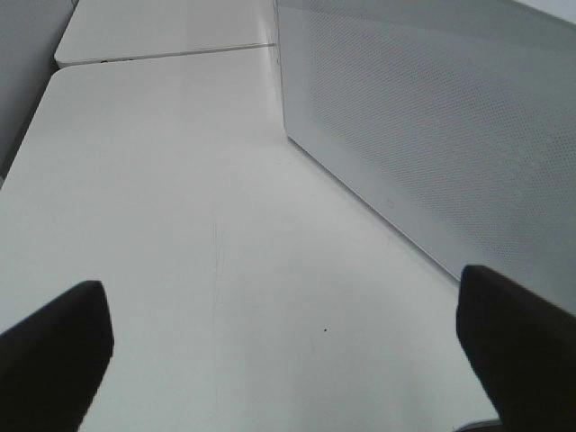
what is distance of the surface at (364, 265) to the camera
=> 42.1 cm
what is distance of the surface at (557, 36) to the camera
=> 23.0 cm
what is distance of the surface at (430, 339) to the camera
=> 37.0 cm
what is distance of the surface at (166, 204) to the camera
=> 48.8 cm
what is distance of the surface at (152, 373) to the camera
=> 36.7 cm
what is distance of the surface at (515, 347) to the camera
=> 9.6 cm
